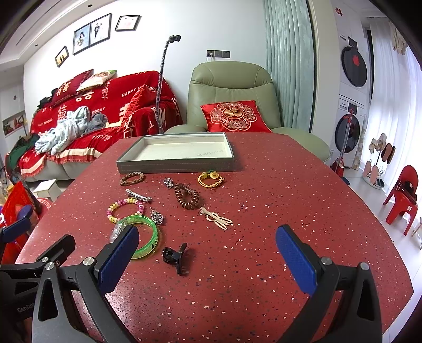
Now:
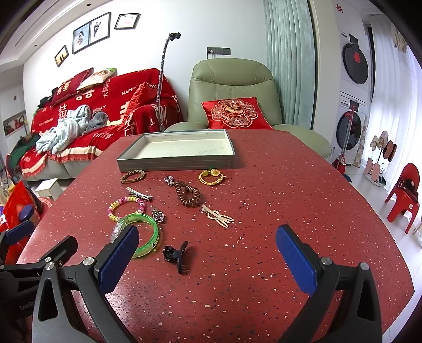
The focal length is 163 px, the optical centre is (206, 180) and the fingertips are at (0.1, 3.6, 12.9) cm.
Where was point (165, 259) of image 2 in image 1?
[164, 261]
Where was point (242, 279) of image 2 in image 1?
[242, 280]
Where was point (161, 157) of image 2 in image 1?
[160, 160]
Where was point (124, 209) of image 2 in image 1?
[123, 210]
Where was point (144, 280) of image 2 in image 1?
[143, 282]
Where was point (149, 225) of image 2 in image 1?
[148, 227]
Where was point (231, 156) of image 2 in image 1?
[230, 159]
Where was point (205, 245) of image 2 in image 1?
[204, 247]
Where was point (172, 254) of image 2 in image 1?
[171, 255]
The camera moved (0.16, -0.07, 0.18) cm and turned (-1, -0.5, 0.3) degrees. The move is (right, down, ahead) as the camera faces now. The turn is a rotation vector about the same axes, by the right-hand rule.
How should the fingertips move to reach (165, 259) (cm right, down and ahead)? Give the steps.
In image 1: (164, 261)
Lens distortion: too large to triangulate
Depth ≈ 17.9 cm
Right of the camera ≈ -5.0 cm
Down from the camera ≈ 9.8 cm
Offset = (right, down, depth) − fingertips = (-5.0, 9.8, 17.9) − (0.1, 3.6, 12.9) = (-5.1, 6.2, 5.0) cm
Between the fingers? no
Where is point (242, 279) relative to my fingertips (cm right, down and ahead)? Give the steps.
In image 1: (242, 280)
Lens distortion: too large to triangulate
Depth ≈ 16.3 cm
Right of the camera ≈ 4.3 cm
Down from the camera ≈ 11.7 cm
Offset = (right, down, depth) − fingertips = (4.3, 11.7, 16.3) − (0.1, 3.6, 12.9) = (4.2, 8.1, 3.4) cm
Between the fingers? no
